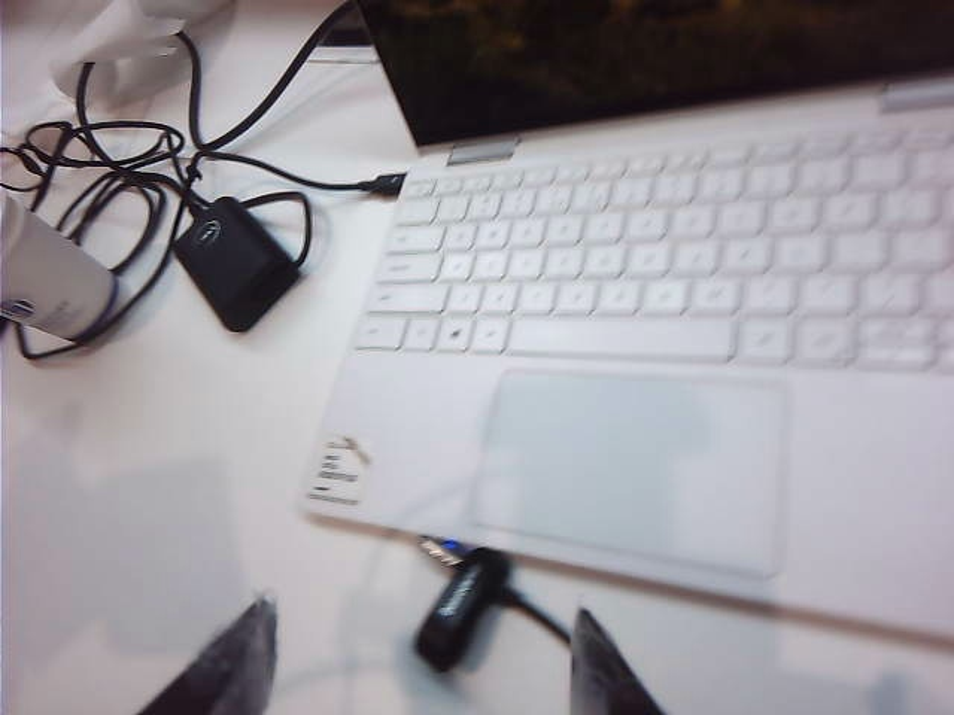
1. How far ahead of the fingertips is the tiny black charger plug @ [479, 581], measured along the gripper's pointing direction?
Approx. 0.109 m.
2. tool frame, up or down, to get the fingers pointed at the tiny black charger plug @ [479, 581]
Down.
